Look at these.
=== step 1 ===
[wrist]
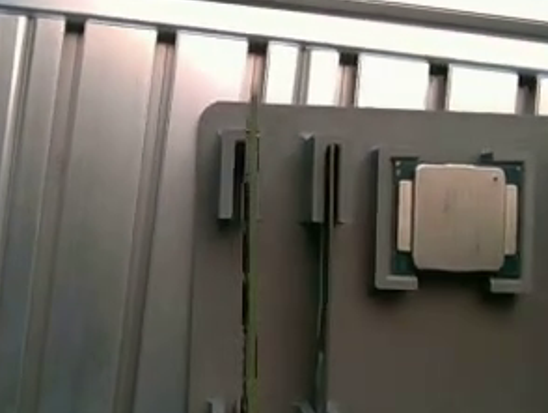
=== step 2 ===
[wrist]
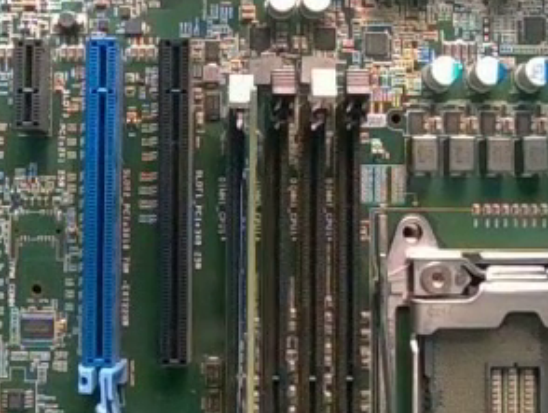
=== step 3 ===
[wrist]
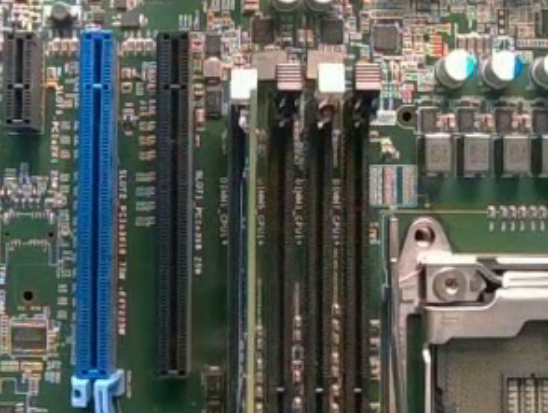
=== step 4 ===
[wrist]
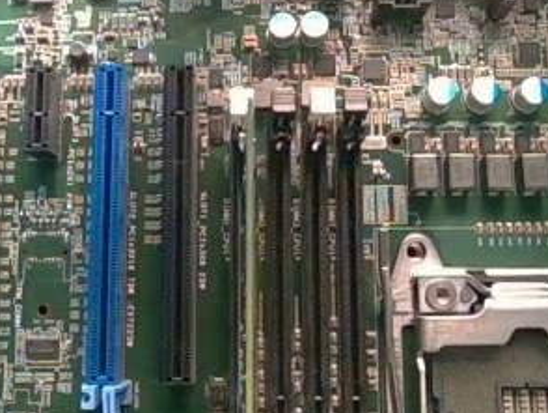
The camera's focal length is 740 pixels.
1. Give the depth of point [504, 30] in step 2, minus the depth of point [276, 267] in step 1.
-9.0 cm
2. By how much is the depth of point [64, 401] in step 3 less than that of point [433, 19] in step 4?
3.1 cm
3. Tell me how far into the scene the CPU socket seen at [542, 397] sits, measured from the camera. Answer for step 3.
~20.2 cm
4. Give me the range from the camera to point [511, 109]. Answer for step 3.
~20.5 cm
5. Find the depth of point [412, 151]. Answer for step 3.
~20.4 cm
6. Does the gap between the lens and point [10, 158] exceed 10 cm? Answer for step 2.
yes
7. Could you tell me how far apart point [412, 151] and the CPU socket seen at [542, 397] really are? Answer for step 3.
~7.4 cm
